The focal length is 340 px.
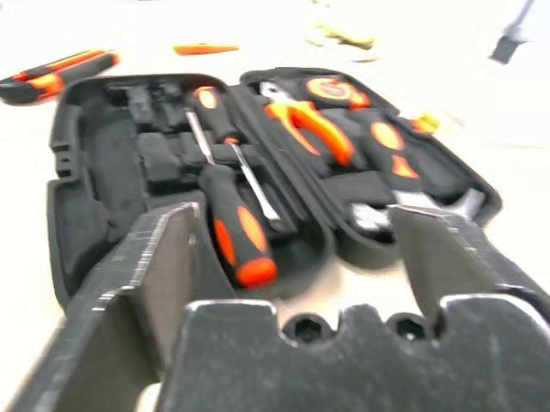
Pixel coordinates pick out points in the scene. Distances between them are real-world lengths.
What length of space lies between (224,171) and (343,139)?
106 millimetres

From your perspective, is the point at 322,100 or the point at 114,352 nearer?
the point at 114,352

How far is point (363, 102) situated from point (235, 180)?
0.583 feet

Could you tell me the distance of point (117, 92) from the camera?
0.298 m

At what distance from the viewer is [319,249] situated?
199 mm

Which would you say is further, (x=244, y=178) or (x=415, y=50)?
(x=415, y=50)

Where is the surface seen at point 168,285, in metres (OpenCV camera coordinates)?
(-0.024, 0.018, 0.075)

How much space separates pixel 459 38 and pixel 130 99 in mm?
668

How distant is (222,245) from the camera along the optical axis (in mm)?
192

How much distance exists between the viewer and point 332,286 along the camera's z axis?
7.86 inches

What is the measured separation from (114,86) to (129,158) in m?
0.094

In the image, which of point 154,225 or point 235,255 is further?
point 235,255

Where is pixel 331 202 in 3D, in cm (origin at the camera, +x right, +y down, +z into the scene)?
(3.8, -0.1, 21.9)

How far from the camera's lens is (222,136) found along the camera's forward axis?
266mm

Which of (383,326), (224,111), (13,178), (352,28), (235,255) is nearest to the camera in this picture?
(383,326)

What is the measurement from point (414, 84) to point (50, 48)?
1.515ft

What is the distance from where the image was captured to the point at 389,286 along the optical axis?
20.5 centimetres

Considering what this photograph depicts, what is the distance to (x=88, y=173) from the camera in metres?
0.219

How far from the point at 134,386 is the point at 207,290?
0.309 feet

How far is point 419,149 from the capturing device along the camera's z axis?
0.948 feet

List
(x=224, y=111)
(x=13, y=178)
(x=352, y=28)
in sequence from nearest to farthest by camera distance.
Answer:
(x=13, y=178)
(x=224, y=111)
(x=352, y=28)

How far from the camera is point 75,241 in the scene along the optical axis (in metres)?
0.178

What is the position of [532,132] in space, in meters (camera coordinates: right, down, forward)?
(0.296, -0.081, 0.383)
